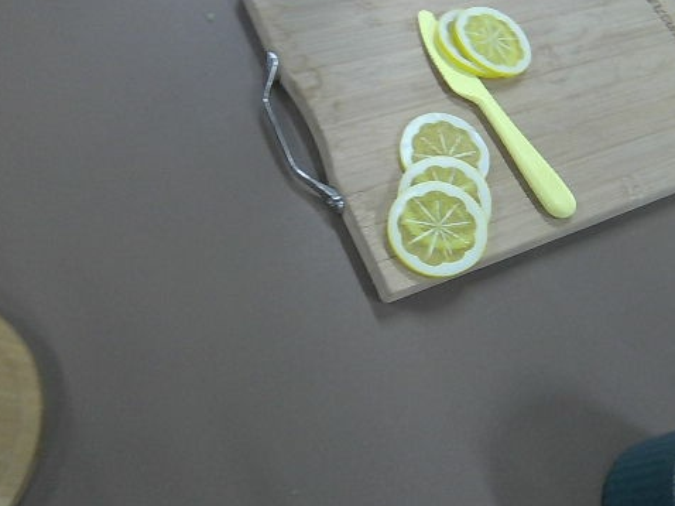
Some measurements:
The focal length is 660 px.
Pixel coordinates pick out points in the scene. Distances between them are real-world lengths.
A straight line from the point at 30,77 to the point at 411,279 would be 25.2 cm long.
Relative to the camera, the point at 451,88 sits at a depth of 42.0 cm.
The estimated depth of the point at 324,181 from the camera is 39.9 cm.
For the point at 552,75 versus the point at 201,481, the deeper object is the point at 552,75.
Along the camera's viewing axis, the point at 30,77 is 39.4 cm out.
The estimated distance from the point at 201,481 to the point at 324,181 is 18.1 cm.
